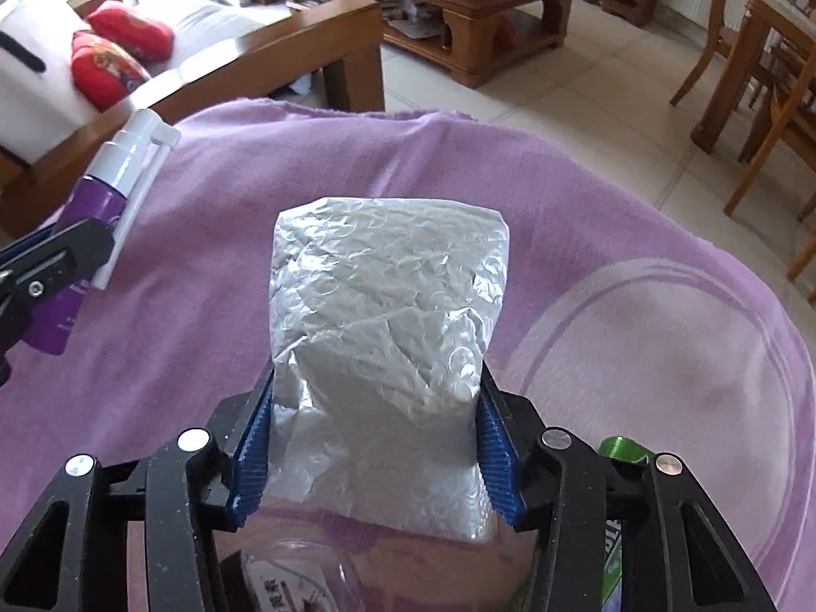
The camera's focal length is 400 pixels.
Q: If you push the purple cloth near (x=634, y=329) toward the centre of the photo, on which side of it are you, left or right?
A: right
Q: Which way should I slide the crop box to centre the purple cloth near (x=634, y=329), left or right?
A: right
